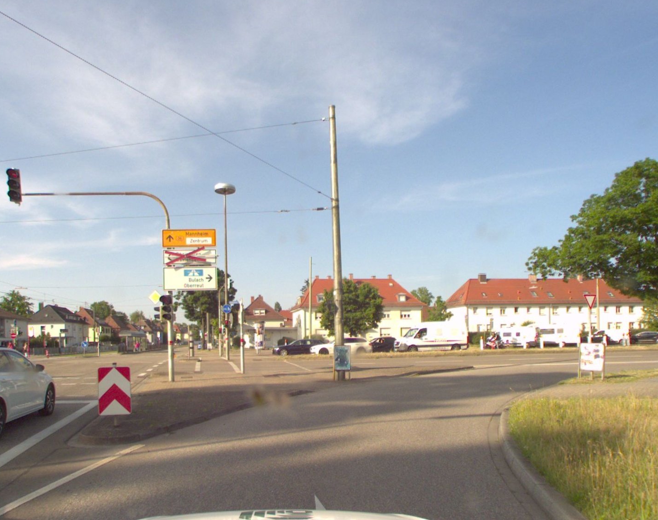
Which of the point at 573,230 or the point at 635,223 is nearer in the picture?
the point at 635,223

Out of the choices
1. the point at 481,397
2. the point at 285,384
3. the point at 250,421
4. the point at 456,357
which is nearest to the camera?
the point at 250,421

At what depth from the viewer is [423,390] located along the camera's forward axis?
13.3 m

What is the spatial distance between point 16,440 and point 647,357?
33.3 meters

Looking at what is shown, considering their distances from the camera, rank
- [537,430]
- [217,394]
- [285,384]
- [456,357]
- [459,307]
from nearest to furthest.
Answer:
1. [537,430]
2. [217,394]
3. [285,384]
4. [456,357]
5. [459,307]

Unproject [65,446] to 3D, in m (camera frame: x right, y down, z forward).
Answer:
(-3.70, 2.55, 5.52)

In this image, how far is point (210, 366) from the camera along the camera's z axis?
77.2ft

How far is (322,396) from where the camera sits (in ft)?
37.6

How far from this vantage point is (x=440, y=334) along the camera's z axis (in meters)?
36.6

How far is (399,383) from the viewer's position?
600 inches

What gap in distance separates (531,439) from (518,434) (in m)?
0.40

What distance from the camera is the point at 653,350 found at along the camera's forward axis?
3465 cm

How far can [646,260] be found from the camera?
36.5m

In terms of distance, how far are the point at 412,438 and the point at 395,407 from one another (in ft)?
10.3

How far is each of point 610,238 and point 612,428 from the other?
3122 centimetres

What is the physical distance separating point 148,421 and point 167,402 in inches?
88.5

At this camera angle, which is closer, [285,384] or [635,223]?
[285,384]

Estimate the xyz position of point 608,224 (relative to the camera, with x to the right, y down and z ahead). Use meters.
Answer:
(19.75, -2.09, 36.12)

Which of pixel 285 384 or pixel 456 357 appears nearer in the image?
pixel 285 384

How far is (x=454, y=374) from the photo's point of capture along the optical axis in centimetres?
1861

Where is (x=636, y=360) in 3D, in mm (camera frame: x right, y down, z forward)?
(16639, 5677, 26485)

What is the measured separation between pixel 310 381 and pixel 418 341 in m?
21.9

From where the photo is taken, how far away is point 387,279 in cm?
7997
